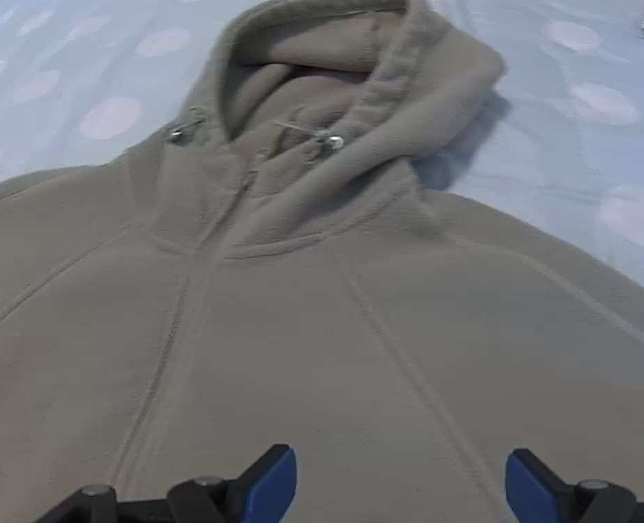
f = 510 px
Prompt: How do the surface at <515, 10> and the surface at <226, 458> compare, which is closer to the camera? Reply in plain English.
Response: Pretty sure it's the surface at <226, 458>.

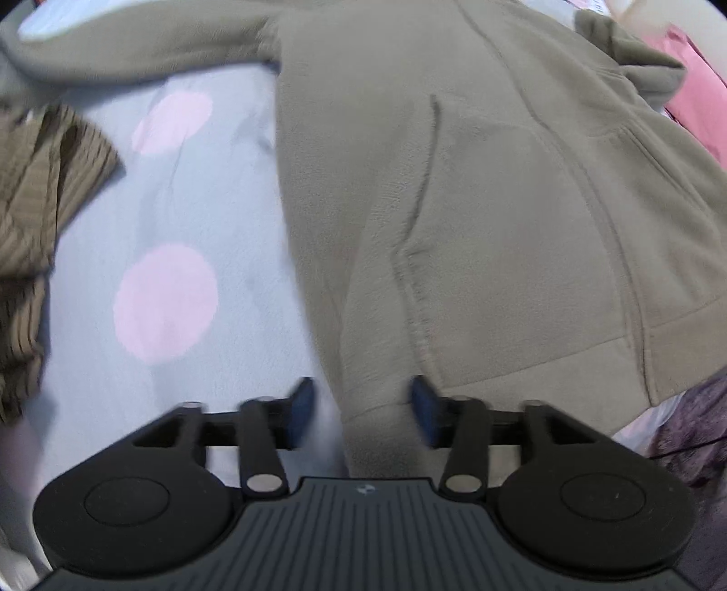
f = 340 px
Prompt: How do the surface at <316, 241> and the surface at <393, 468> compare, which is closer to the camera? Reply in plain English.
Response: Pretty sure it's the surface at <393, 468>.

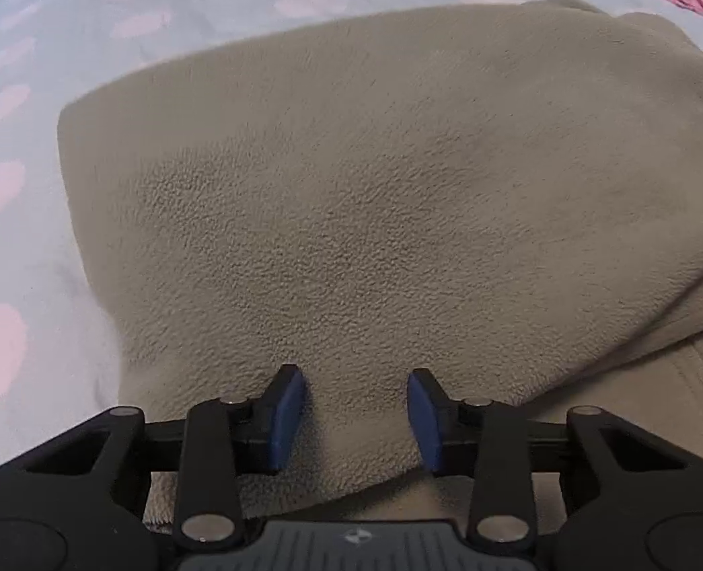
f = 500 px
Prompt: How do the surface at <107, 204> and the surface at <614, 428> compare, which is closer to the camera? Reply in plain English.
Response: Pretty sure it's the surface at <614, 428>.

